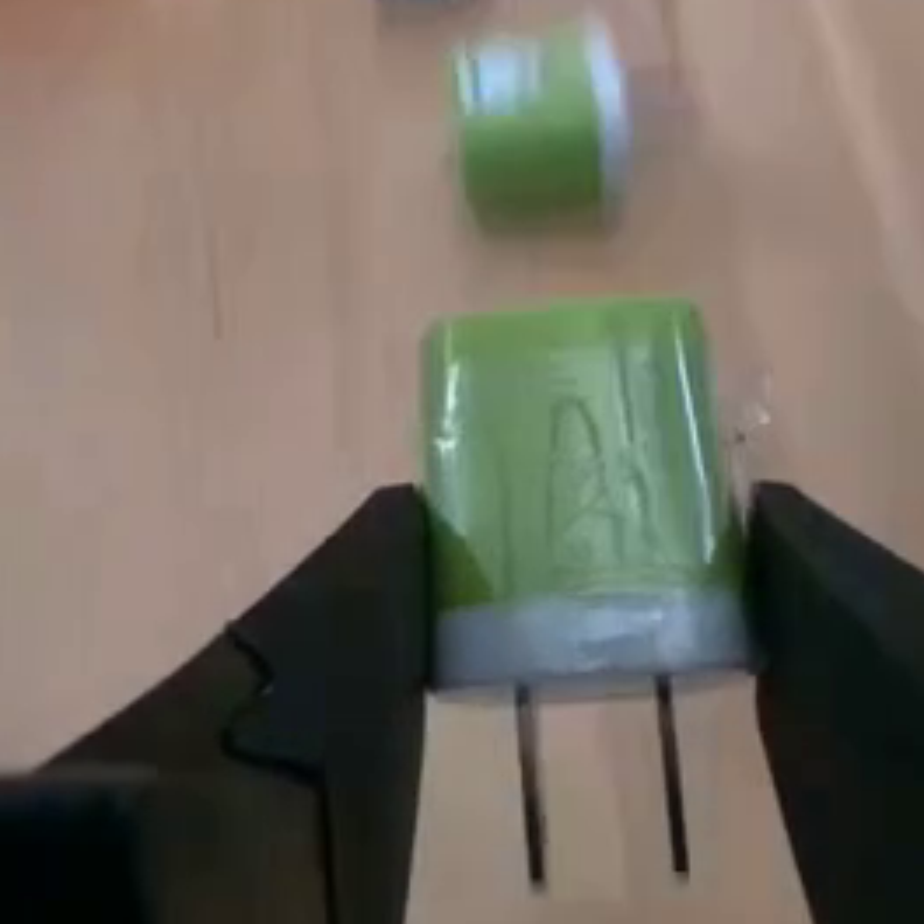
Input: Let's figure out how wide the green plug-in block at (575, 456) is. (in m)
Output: Roughly 0.026 meters.
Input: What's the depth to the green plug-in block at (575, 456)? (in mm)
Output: Its depth is about 99 millimeters.
